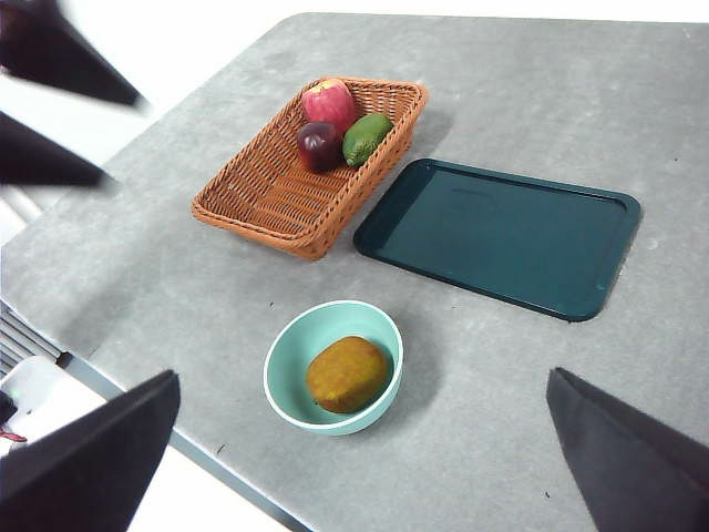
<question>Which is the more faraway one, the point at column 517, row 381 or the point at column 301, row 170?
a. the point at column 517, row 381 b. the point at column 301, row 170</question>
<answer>b. the point at column 301, row 170</answer>
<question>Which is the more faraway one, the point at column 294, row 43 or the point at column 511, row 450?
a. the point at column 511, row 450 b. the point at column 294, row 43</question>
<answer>b. the point at column 294, row 43</answer>
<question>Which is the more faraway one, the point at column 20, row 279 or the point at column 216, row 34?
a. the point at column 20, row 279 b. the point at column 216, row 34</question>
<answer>b. the point at column 216, row 34</answer>
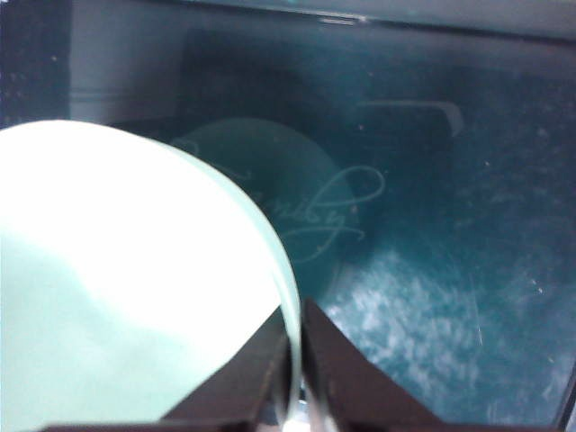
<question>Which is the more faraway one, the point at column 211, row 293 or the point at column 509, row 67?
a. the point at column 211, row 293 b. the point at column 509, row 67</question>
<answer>a. the point at column 211, row 293</answer>
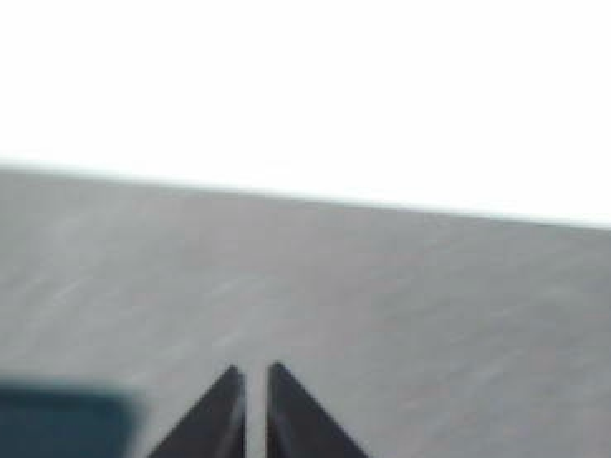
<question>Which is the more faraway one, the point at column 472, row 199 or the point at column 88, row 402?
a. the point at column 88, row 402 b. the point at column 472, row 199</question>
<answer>b. the point at column 472, row 199</answer>
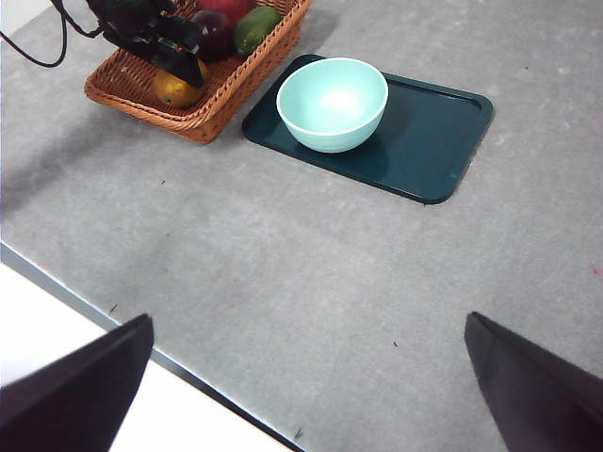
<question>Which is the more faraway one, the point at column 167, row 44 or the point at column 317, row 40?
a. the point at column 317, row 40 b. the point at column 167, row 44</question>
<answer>a. the point at column 317, row 40</answer>
